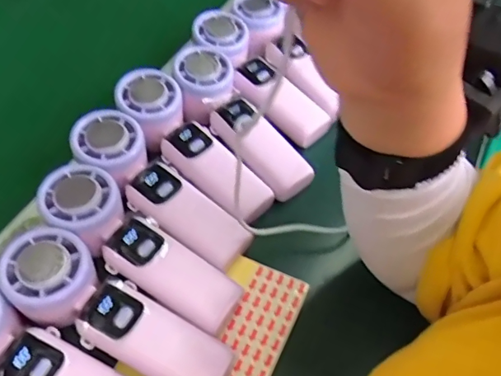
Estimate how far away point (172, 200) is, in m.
0.358
